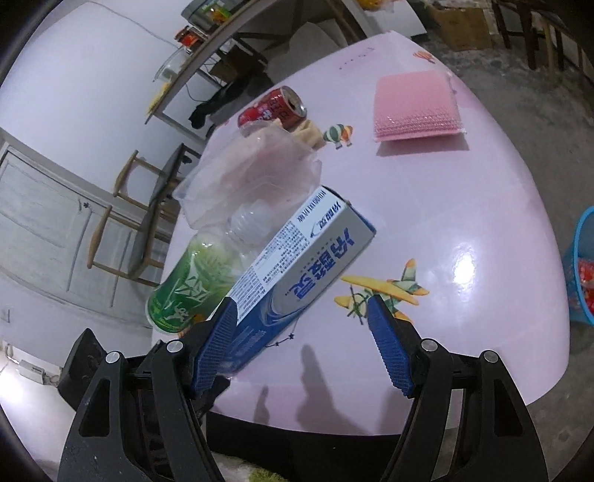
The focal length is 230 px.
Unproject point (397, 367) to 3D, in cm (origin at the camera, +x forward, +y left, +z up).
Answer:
(7.1, -3.5, -4.6)

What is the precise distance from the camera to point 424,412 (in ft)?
0.139

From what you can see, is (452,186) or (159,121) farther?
(159,121)

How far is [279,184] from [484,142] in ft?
0.661

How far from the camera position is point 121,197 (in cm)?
116.8

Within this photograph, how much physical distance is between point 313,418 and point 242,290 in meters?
0.119

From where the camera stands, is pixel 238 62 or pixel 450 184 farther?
pixel 238 62

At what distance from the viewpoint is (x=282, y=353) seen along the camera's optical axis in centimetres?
18.2

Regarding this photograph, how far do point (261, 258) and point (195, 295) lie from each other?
110 millimetres

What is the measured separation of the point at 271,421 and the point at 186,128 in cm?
146.1

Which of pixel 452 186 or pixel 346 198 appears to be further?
pixel 346 198

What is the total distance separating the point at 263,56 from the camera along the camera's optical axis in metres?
1.059

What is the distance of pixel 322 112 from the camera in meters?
0.286

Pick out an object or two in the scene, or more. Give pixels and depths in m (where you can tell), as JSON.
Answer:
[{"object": "red can", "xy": [274, 107], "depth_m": 0.273}, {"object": "blue bin", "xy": [580, 267]}, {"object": "clear plastic container", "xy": [253, 174]}, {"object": "long blue-and-white toothpaste box", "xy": [297, 267], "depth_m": 0.155}, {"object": "pink table", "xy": [464, 222], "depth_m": 0.131}, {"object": "green drink bottle", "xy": [193, 281], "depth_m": 0.216}]

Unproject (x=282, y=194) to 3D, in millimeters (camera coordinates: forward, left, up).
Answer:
(224, 20, 50)

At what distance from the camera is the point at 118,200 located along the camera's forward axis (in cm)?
120.1

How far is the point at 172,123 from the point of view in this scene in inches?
40.54

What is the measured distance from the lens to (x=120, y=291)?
1.354m
